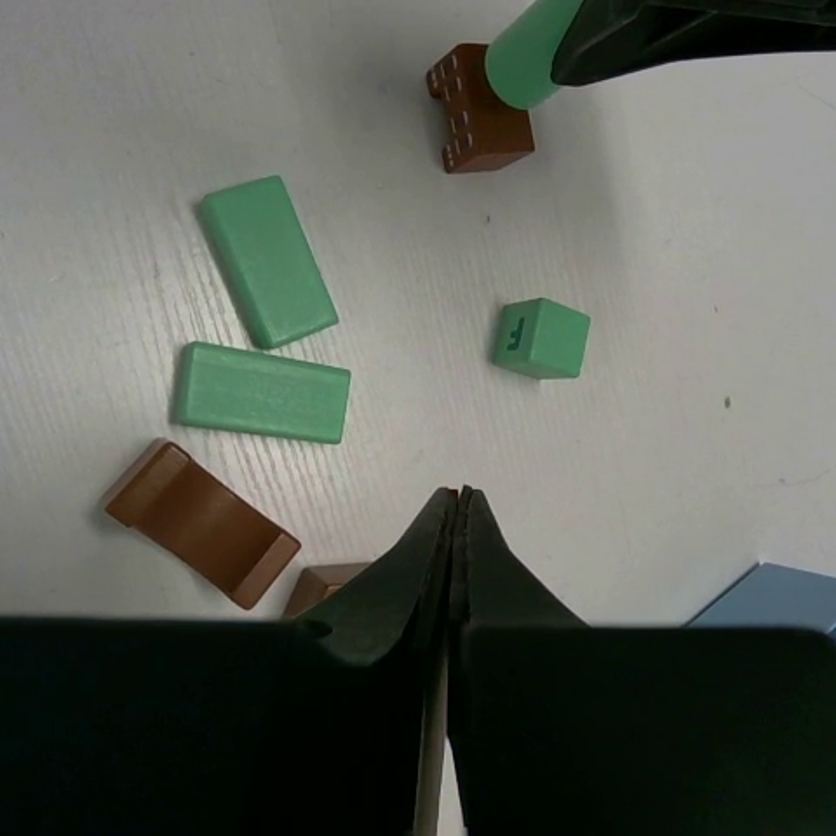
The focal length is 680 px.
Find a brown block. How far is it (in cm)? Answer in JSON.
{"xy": [168, 497], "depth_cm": 22.8}
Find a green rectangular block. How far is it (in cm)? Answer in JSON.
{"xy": [249, 222], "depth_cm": 24.8}
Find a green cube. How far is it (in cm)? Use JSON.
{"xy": [544, 335], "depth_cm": 29.8}
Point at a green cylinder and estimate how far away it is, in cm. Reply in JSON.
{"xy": [519, 56], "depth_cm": 24.7}
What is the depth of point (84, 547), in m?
0.236
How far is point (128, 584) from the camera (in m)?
0.243
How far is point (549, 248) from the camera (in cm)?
33.4
